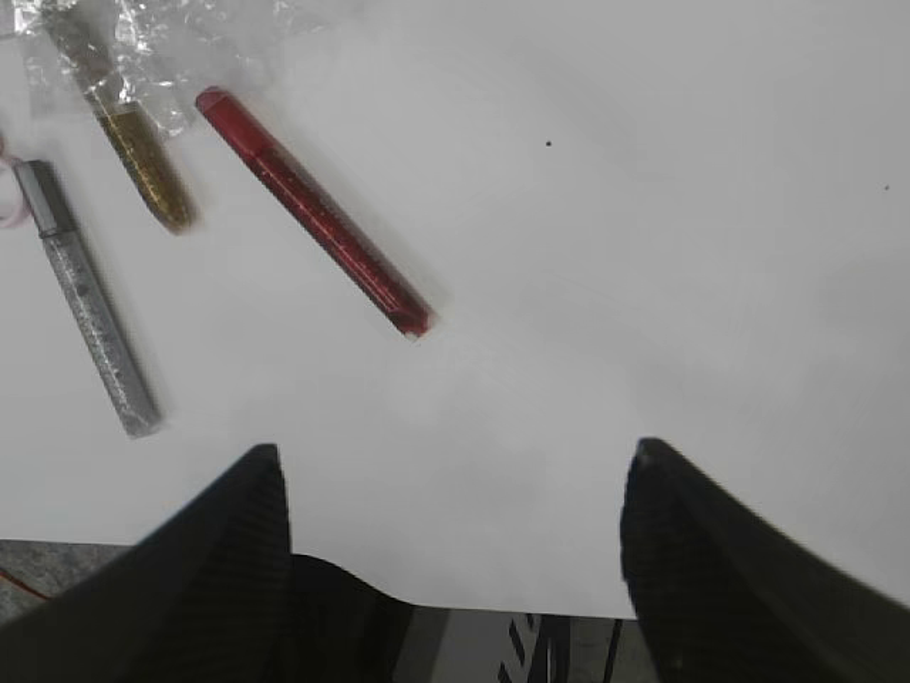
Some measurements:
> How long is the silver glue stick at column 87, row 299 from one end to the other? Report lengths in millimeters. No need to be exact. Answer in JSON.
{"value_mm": 129}
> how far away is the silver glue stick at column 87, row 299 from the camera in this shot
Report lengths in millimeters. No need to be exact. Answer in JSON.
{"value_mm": 310}
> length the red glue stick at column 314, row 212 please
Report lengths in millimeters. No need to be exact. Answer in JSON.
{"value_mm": 130}
